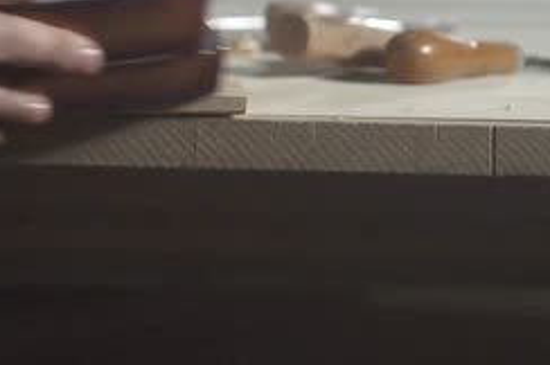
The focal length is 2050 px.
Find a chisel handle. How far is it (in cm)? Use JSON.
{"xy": [323, 34], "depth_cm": 144.7}
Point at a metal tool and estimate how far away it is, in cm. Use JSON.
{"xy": [474, 59], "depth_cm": 140.9}
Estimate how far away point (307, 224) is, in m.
1.294
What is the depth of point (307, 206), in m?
1.264
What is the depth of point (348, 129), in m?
1.221
